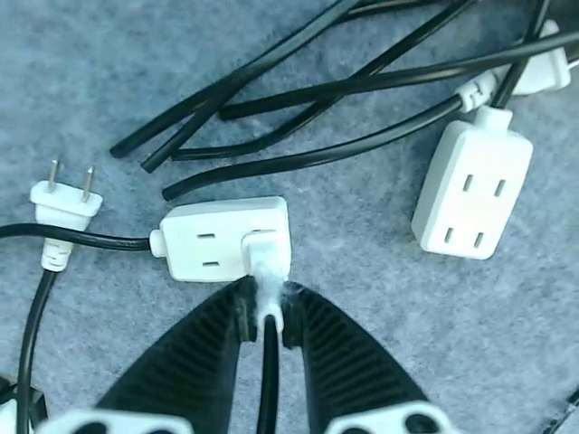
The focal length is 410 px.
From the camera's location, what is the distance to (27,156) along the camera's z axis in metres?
0.17

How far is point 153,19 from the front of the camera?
153 millimetres

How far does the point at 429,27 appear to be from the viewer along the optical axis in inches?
5.89

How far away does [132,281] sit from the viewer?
187mm

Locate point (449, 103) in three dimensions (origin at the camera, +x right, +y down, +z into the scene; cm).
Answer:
(5.6, -4.3, 15.6)

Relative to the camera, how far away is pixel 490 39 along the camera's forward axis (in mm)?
153

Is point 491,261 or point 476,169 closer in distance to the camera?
point 476,169

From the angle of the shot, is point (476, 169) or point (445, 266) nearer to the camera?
point (476, 169)

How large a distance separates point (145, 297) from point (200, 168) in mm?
68

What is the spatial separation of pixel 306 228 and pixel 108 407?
0.11 metres

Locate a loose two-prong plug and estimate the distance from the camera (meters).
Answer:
(63,203), 0.166 meters

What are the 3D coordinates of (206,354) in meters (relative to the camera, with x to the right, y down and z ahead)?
(-0.022, 0.032, 0.095)

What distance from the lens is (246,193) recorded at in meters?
0.17

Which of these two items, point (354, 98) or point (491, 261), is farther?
point (491, 261)

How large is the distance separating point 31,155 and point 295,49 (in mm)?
117

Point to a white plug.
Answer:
[266,245]

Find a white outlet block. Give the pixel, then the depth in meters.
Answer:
[204,242], 0.160 meters

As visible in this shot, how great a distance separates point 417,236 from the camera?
0.17 meters

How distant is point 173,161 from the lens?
0.17 metres

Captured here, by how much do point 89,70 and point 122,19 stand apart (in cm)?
2.4
